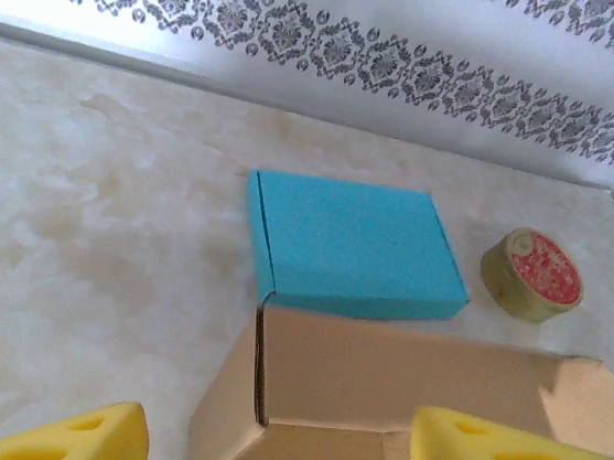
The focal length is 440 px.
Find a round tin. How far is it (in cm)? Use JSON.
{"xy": [530, 276], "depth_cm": 43.8}
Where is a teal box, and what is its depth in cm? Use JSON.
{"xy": [346, 248], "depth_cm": 38.4}
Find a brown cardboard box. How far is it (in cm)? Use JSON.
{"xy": [330, 440], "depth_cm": 32.1}
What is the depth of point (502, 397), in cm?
20.3
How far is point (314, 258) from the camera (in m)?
0.37
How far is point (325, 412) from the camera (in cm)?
16.8
